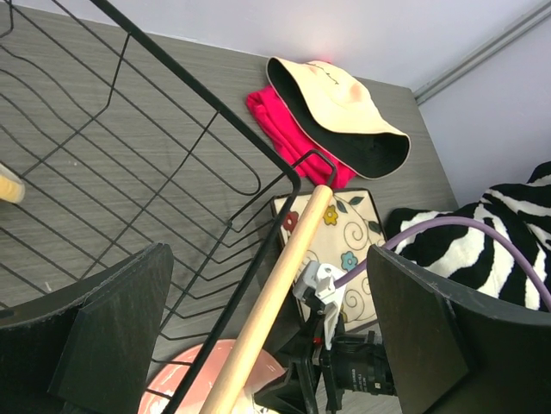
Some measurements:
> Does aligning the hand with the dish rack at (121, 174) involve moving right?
no
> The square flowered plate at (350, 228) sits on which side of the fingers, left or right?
right
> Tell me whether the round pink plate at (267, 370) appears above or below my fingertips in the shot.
below
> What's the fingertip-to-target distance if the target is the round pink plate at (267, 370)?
32.5 cm
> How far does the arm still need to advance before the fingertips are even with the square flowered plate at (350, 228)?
24.4 cm
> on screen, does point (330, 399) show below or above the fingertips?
below
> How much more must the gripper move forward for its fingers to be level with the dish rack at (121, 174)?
22.4 cm
